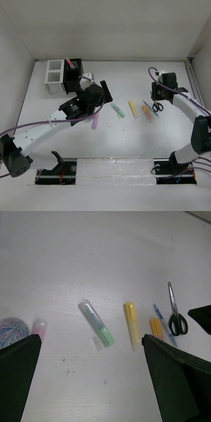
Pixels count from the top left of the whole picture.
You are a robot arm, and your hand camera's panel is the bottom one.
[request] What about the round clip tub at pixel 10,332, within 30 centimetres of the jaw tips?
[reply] Yes
